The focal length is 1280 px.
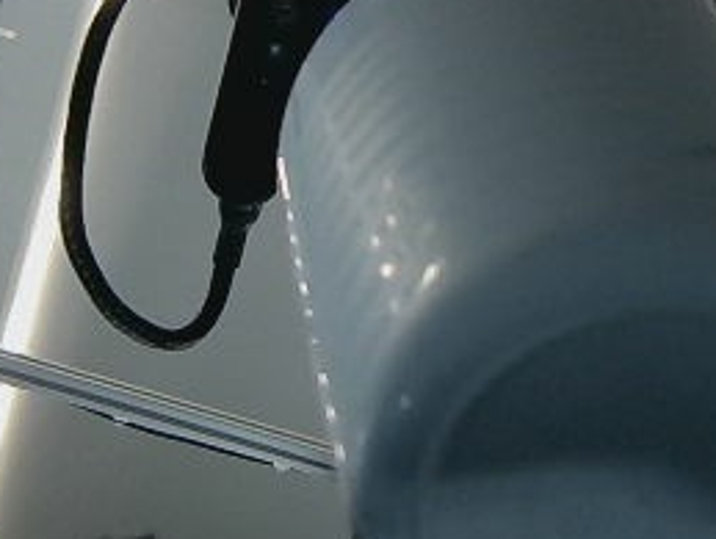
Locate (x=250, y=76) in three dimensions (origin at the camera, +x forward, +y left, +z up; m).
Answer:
(0.307, 0.026, 0.047)

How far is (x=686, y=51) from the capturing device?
146 millimetres

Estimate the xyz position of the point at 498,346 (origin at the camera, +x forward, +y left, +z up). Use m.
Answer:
(0.127, -0.014, -0.008)

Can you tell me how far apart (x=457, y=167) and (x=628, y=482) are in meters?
0.04

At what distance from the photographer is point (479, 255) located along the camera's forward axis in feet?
0.42

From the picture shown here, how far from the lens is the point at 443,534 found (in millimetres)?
130

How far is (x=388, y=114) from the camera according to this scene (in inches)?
5.77

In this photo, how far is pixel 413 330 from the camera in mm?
129

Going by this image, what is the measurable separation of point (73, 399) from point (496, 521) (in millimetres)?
1334

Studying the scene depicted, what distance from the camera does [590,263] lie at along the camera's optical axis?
12.5cm

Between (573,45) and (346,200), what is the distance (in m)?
0.03

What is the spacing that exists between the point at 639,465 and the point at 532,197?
29 millimetres

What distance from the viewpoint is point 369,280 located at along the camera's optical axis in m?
0.14

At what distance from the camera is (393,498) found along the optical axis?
129mm

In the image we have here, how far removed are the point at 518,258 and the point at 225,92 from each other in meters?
0.20

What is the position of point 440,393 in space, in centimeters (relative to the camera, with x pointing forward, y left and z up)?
(12.8, -0.8, -1.2)

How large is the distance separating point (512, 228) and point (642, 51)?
0.099ft

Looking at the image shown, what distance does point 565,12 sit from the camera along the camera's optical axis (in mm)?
146
